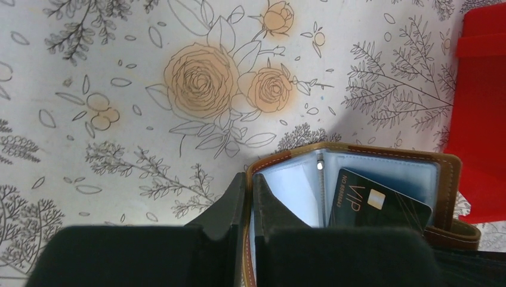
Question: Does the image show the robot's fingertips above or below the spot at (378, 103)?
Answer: Below

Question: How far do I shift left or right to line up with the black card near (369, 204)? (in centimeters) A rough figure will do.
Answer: Right by 7 cm

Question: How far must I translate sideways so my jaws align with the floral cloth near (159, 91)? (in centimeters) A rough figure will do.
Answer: Left by 5 cm

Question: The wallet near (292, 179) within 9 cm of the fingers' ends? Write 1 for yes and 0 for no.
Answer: 1

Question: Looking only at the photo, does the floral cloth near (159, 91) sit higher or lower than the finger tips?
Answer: Higher

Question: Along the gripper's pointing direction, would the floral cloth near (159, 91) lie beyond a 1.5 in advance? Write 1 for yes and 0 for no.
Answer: 0

